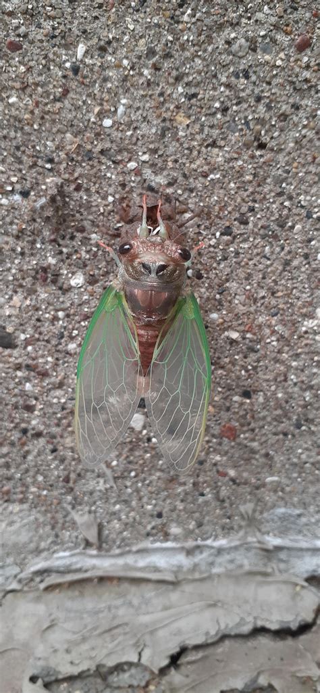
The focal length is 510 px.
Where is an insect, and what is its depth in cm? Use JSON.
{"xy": [146, 347], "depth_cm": 10.6}
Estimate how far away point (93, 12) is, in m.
0.096
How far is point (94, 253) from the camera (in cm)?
10.9
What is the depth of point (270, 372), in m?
0.115
